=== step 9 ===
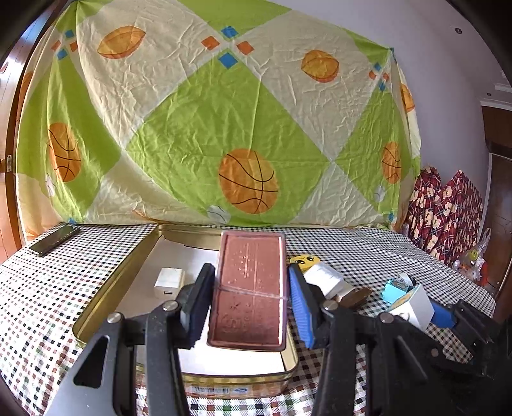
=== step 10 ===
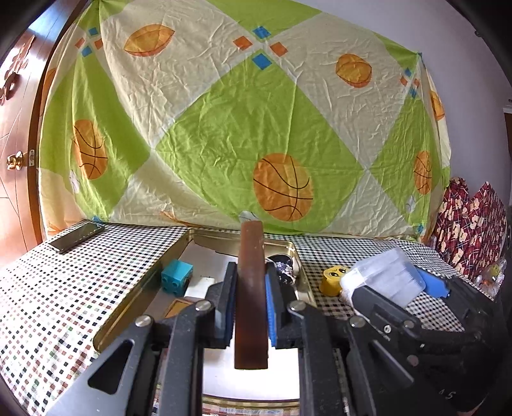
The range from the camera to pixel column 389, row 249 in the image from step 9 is 47.4 cm.
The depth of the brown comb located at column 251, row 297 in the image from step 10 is 9.7 cm.
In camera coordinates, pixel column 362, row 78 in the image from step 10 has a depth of 38.3 cm.
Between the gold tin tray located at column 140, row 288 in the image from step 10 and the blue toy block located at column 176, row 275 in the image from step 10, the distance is 5.3 cm.
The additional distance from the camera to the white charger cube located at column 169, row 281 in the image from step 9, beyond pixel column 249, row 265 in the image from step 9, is 12.0 cm.
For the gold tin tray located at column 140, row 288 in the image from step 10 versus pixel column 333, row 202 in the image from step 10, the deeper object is pixel column 333, row 202 in the image from step 10.
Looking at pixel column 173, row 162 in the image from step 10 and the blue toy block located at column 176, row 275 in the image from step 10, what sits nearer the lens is the blue toy block located at column 176, row 275 in the image from step 10.
